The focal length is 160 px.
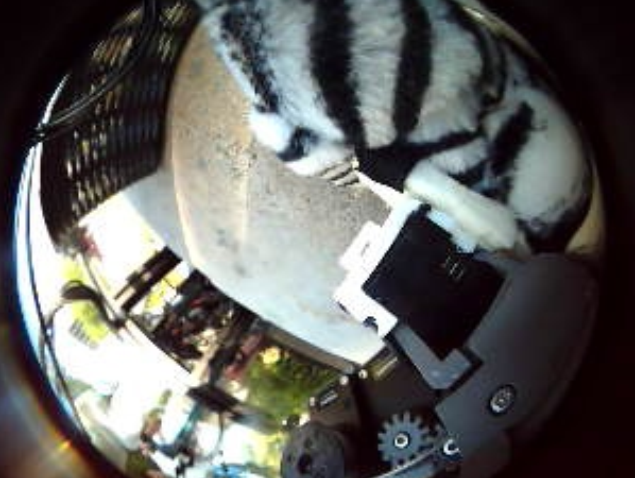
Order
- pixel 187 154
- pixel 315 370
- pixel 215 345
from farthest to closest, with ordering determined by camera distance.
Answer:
1. pixel 315 370
2. pixel 215 345
3. pixel 187 154

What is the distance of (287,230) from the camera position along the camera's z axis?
0.132m

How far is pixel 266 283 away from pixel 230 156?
14.3 cm

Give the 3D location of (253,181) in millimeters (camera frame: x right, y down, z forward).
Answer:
(-49, -44, 115)

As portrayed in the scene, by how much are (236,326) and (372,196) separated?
0.363 metres

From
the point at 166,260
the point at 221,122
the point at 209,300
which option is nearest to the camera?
the point at 221,122

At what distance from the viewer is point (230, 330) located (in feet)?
0.933

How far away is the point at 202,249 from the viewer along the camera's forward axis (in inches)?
7.42

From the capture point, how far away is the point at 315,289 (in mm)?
166

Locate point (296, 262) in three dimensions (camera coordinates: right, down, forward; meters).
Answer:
(-0.020, 0.022, 0.150)

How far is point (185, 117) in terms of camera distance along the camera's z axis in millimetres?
92

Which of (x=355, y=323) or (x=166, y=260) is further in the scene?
(x=166, y=260)

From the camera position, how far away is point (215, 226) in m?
0.154

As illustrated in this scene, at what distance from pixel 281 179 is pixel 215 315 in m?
0.500

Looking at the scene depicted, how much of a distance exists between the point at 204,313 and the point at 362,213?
0.508m

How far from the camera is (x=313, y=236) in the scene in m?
0.129

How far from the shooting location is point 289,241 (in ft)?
0.451

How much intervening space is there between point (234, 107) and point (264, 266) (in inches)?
5.87

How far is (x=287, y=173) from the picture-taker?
0.345 ft

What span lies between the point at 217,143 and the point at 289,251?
0.112 m

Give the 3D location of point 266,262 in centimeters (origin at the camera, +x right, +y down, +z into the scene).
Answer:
(-5.3, 2.4, 16.2)

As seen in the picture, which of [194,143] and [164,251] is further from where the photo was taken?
[164,251]
